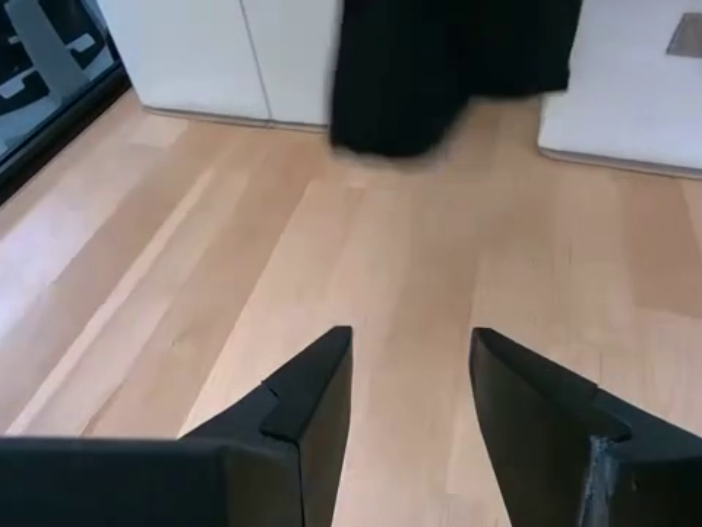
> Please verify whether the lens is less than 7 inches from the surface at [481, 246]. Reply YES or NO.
NO
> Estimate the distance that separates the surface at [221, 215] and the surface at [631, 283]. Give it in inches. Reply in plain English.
11.4 inches or so.
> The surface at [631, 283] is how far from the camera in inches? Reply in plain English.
Looks like 11.8 inches.
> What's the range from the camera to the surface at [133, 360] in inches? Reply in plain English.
Depth: 11.2 inches.
